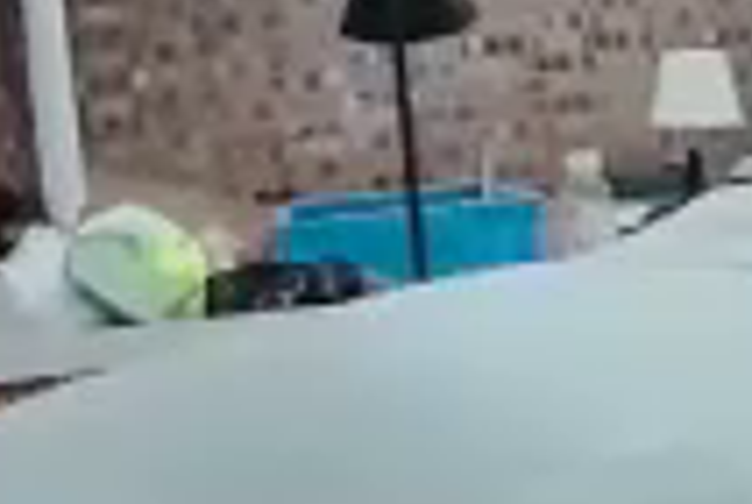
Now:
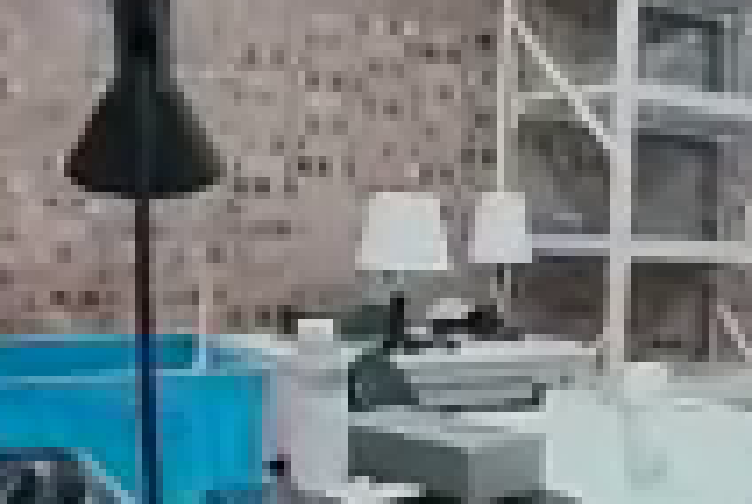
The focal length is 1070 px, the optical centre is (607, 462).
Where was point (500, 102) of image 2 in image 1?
out of view
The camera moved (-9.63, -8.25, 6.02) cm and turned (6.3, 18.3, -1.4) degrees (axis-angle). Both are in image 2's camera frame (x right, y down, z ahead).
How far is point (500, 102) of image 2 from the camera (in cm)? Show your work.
Match in image 1: out of view, so can't triangulate
Depth: about 311.1 cm
